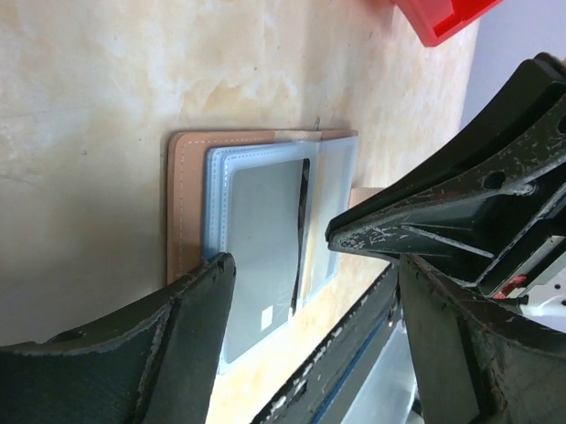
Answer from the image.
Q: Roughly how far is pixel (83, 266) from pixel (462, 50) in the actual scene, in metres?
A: 0.604
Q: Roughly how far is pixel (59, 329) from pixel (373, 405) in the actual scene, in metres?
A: 0.493
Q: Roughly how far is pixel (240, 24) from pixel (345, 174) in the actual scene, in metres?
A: 0.114
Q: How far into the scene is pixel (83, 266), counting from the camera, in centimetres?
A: 11.3
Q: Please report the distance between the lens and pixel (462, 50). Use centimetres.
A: 55.9
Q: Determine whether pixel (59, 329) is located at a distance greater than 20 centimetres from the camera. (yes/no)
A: no
